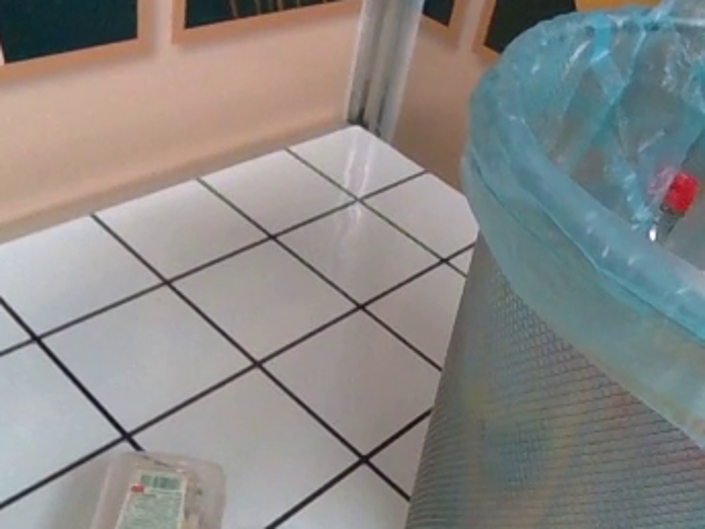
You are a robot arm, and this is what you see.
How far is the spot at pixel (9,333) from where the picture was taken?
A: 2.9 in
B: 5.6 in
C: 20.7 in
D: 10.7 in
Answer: C
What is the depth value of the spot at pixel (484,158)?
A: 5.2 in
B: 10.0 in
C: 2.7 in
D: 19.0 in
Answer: B
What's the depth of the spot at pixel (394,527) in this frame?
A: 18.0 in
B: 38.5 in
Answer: A
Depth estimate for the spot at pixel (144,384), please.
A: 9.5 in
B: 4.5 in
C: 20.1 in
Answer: C
